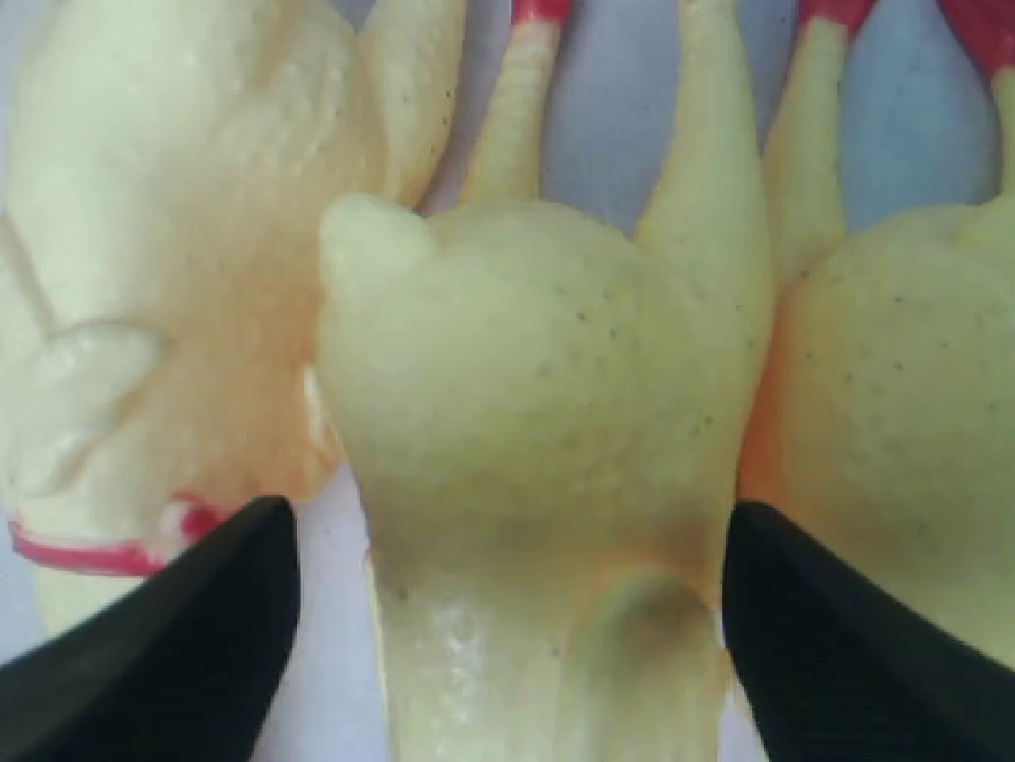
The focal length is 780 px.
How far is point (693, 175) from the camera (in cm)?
15.4
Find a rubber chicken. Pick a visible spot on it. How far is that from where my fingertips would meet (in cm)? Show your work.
Where the fingertips would meet: pixel (515, 553), depth ≈ 12.0 cm
Rubber chicken: pixel (536, 373), depth ≈ 11.7 cm
Forward = object depth − fingertip depth = 11.7 − 12.0 = -0.3 cm
Right of the fingertips ≈ 0.3 cm
Down from the fingertips ≈ -2.8 cm
Straight-line distance = √(forward² + right² + down²) = √((-0.3)² + 0.3² + (-2.8)²) = 2.8 cm
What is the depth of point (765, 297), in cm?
14.4
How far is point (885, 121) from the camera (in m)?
0.206
